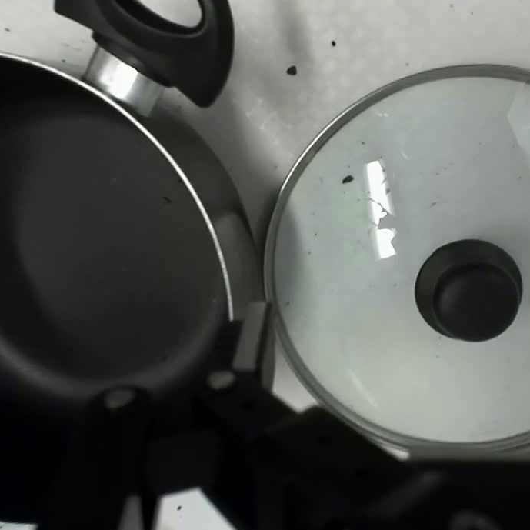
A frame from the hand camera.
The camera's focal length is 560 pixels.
> For someone facing the lens head-on, which arm, left or right, would have to reach across their body to touch the dark knob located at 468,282?
Right
> If this image were split down the middle into two tiles, which tile would hold the dark knob, right or left?
Right
> Which half, top or bottom, does the pot located at 51,268 occupy after the frame is given a three-quarter turn clockwise?
Bottom
